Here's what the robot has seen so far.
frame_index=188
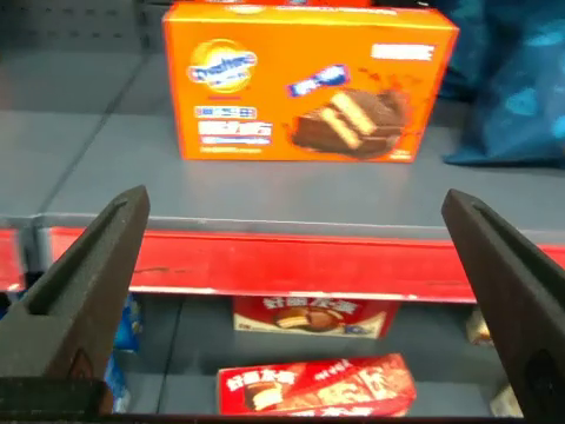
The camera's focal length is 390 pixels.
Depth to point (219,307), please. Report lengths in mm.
Estimated at 628 millimetres.
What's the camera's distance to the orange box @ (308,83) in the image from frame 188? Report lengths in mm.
244 millimetres or so.
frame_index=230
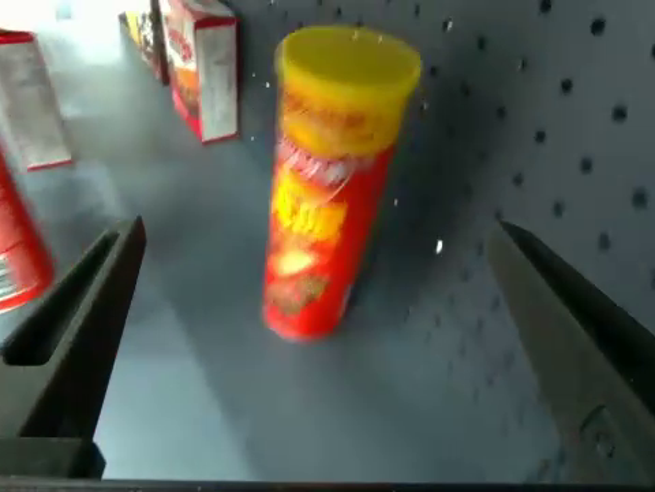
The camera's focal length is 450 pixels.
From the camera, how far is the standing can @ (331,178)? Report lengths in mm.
243 millimetres from the camera.
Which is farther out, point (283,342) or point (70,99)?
Point (70,99) is the more distant one.
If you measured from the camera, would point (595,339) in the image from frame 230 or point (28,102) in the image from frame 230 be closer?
The closer one is point (595,339) in the image from frame 230.
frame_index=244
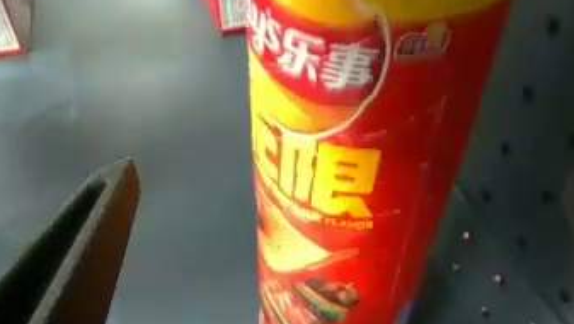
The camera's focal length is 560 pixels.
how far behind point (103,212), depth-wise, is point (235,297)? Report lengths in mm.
My estimate is 171 millimetres.
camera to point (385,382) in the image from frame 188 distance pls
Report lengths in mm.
The camera is 507 millimetres from point (385,382) in the image from frame 188.
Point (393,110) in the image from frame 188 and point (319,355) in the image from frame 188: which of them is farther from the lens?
Point (319,355) in the image from frame 188 is deeper.
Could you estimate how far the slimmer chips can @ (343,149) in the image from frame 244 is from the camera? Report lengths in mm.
141 millimetres.
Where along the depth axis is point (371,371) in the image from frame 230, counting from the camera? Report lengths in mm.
Close to 348 millimetres.
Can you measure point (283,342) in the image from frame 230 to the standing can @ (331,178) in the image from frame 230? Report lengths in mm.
~161 millimetres
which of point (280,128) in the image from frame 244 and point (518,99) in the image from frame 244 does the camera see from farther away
It would be point (518,99) in the image from frame 244.
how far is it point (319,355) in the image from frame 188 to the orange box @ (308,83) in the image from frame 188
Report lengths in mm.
I get 451 millimetres.
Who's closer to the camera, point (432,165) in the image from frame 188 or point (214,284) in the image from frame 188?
Should be point (214,284) in the image from frame 188.
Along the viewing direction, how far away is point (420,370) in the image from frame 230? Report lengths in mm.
Maybe 351 millimetres.
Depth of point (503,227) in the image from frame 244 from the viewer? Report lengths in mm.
Somewhere near 213 millimetres.
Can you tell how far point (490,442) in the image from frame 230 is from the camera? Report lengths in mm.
The camera is 311 millimetres from point (490,442) in the image from frame 230.
